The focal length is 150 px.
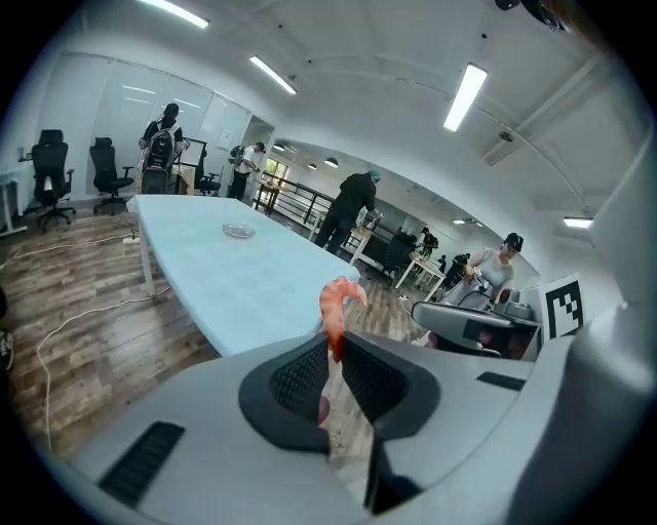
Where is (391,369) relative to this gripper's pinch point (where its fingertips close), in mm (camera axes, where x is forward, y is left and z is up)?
(-51, -20, 4)

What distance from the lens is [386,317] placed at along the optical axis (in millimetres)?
1971

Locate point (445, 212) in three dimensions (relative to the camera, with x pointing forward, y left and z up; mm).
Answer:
(3783, -3342, 1378)

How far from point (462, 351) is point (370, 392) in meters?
0.119

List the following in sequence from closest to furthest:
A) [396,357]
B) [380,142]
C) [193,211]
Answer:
[396,357] → [193,211] → [380,142]

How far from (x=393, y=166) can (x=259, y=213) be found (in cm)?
308.1

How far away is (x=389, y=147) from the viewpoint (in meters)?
2.752

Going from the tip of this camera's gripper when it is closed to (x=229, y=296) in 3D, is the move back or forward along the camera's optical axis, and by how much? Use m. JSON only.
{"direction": "forward", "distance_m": 0.258}

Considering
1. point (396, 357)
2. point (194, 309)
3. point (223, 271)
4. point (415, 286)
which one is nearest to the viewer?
point (396, 357)

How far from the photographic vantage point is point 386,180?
4.095m

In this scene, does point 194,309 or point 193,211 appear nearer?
point 194,309

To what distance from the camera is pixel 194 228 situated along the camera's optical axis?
0.544 meters

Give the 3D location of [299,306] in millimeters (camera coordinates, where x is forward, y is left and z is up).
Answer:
(463, 92, -141)

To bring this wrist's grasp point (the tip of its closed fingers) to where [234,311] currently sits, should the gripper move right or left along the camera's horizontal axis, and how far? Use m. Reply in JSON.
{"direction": "left", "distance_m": 0.241}

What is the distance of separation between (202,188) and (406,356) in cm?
383.8

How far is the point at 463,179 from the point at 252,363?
388.5 cm

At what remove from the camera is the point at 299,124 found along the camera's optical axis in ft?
10.953

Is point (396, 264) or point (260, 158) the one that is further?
point (260, 158)

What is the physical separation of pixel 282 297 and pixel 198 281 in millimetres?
249

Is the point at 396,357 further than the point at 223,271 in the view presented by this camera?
No

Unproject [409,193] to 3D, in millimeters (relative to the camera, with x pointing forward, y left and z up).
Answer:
(3985, -2297, 1935)

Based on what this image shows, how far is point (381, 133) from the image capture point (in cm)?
271.0

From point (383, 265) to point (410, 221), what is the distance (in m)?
2.133

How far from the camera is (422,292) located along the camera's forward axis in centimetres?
352.6

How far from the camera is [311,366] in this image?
7.9 cm

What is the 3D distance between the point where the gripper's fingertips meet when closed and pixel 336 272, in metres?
0.664

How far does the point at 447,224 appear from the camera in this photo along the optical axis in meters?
3.867
